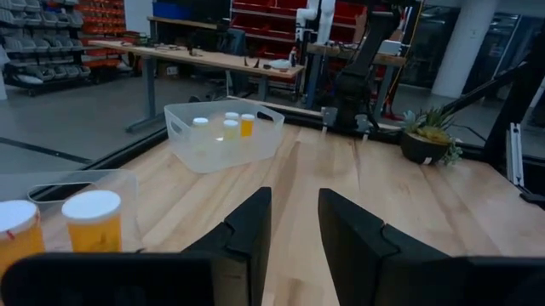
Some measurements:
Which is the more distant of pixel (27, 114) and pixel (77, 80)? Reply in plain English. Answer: Seen from the camera, of pixel (27, 114) and pixel (77, 80) the further one is pixel (77, 80).
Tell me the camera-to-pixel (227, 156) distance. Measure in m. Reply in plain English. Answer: Pixel (227, 156) appears at a camera distance of 0.48 meters.
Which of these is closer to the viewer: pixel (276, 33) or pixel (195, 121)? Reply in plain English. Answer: Between pixel (195, 121) and pixel (276, 33), the nearer to the camera turns out to be pixel (195, 121).
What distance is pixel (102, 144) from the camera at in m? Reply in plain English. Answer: The range from the camera to pixel (102, 144) is 2.52 meters.
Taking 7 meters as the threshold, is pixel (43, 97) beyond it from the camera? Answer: no
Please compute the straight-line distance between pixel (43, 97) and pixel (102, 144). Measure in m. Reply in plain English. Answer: Pixel (43, 97) and pixel (102, 144) are 1.80 meters apart.
